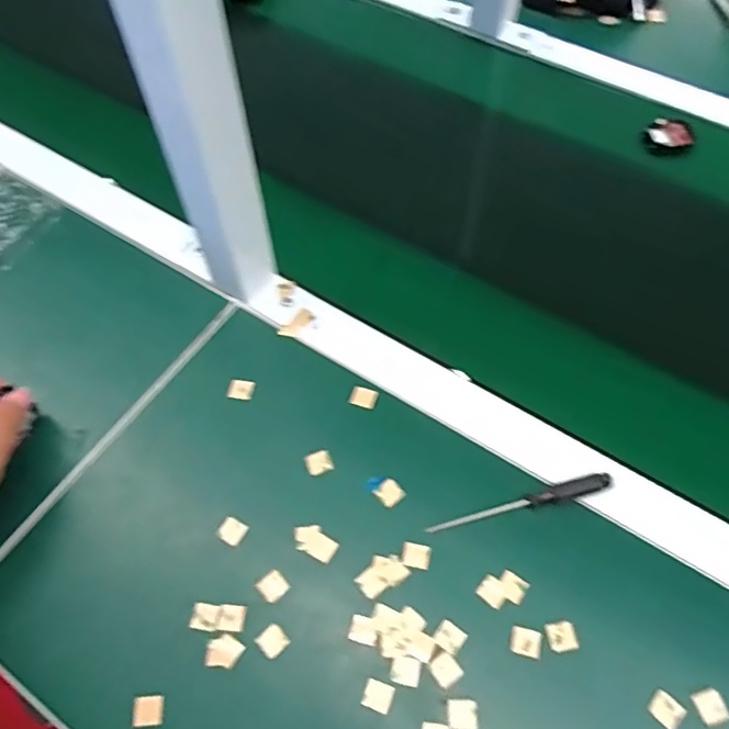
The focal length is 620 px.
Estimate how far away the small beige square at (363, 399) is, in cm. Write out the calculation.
Opposite edges: (350, 393), (376, 402)
Actual size parallel to the image plane ≈ 2.1 cm
Size in pixels = √((376 - 350)² + (402 - 393)²) = 28 px
Distance = focal length · actual size / size in pixels = 620 · 2.1 / 28 = 46.5 cm
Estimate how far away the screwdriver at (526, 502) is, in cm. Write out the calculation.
Opposite edges: (425, 531), (611, 478)
Actual size parallel to the image plane ≈ 13.4 cm
Size in pixels = √((611 - 425)² + (531 - 478)²) = 193 px
Distance = focal length · actual size / size in pixels = 620 · 13.4 / 193 = 43.0 cm
